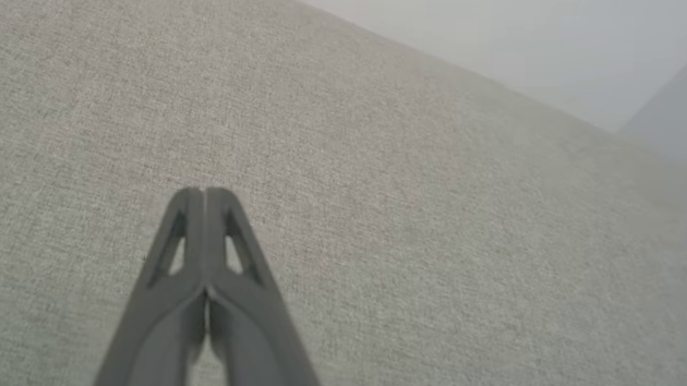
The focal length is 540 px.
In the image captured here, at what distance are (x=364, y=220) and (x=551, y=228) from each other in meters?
0.127

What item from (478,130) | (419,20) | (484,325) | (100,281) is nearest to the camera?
(100,281)

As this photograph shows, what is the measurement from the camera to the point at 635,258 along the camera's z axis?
0.368 metres

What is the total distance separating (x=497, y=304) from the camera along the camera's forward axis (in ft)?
0.933

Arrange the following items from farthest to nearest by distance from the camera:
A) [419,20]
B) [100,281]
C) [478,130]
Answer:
[419,20]
[478,130]
[100,281]

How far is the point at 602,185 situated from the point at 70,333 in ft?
1.198

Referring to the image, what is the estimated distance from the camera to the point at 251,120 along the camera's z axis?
0.931 feet

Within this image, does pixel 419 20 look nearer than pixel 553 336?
No

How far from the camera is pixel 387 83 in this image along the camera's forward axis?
1.260ft

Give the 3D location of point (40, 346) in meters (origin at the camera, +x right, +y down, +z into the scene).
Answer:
(-0.097, 0.052, 0.166)

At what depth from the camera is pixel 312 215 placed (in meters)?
0.261

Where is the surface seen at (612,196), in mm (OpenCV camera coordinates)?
(177, 0, 414)

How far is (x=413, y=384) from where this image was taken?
0.234 meters

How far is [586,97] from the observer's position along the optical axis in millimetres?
843

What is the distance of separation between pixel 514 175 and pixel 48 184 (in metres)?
0.278

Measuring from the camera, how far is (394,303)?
25.3 centimetres

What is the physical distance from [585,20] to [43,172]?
2.397 feet

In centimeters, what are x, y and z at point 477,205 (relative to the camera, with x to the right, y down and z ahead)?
(7.2, 0.6, 32.8)

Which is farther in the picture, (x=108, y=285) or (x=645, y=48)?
(x=645, y=48)

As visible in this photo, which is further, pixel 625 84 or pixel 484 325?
pixel 625 84

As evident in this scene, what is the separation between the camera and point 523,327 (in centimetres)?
28.3

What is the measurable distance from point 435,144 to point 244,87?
125 mm

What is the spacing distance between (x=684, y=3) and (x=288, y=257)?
0.732 m
